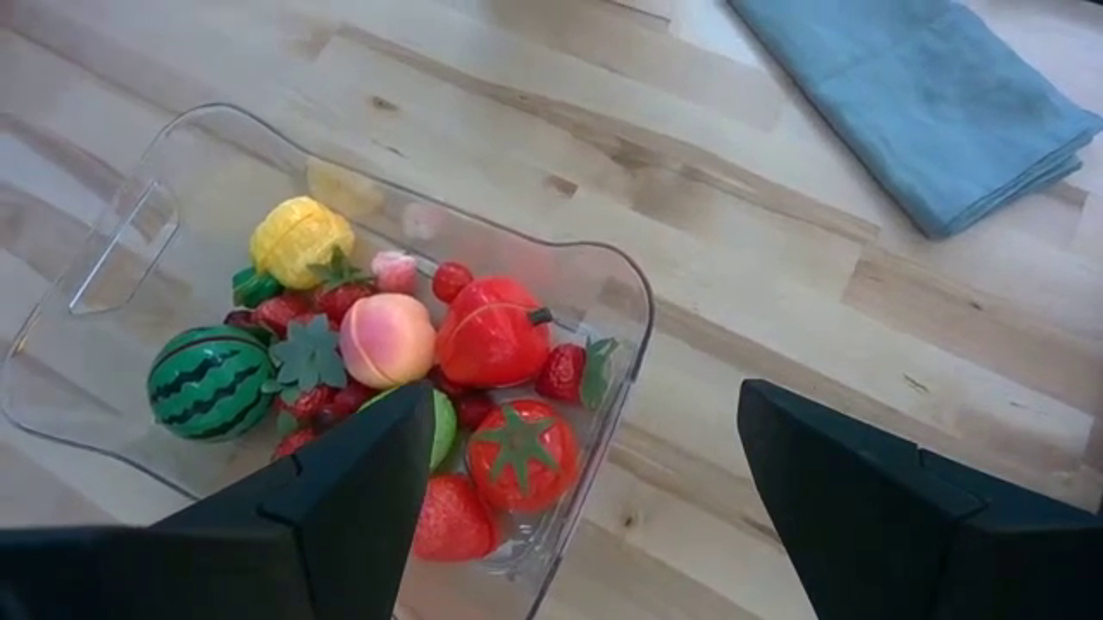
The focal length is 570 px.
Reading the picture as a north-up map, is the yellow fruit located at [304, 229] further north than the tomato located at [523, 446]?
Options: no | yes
yes
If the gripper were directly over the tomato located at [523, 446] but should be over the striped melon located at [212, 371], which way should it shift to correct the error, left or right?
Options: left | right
left
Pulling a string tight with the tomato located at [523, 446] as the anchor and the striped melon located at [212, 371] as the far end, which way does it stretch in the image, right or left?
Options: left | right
left
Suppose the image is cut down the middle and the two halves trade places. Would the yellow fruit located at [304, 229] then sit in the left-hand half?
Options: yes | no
no
